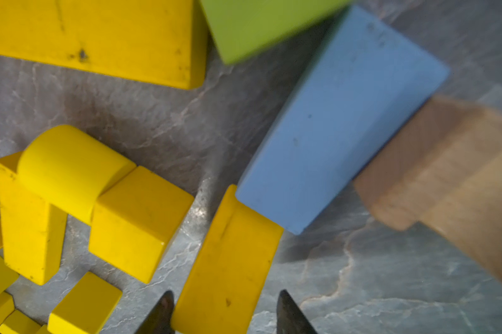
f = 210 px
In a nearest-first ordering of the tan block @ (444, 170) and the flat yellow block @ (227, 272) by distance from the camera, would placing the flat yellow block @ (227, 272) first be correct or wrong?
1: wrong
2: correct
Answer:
1
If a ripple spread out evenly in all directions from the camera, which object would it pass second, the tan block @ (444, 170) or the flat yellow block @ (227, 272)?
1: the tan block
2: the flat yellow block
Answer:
2
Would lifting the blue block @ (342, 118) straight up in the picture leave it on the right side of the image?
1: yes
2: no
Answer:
1
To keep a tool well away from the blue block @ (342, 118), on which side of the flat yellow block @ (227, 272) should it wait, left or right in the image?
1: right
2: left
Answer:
2
